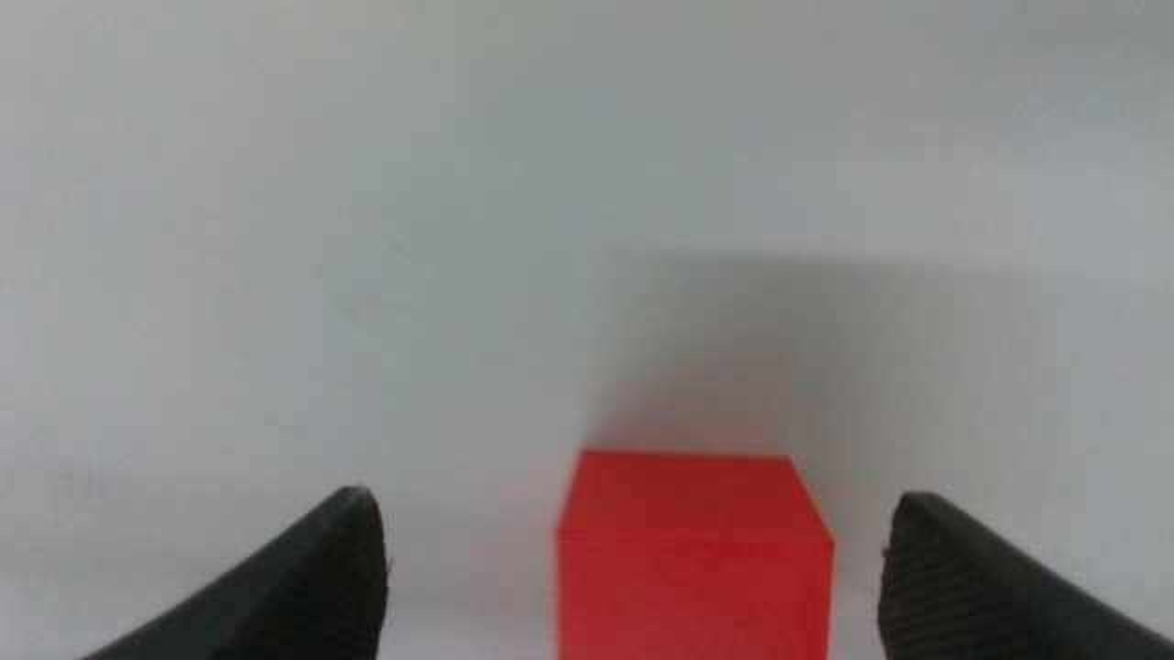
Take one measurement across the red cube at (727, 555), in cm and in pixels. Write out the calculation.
Actual size: about 4.9 cm
Edge pixels: (558, 555), (831, 555)
Apparent size = 831 - 558 = 273 px
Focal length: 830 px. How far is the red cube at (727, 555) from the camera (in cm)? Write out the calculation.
Depth = focal length * actual size / apparent size = 830 * 4.9 / 273 = 14.9 cm
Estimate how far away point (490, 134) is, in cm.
18.3
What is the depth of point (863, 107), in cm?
17.8
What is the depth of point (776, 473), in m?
0.179
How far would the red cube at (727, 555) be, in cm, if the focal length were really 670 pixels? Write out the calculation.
Depth = focal length * actual size / apparent size = 670 * 4.9 / 273 = 12.0 cm
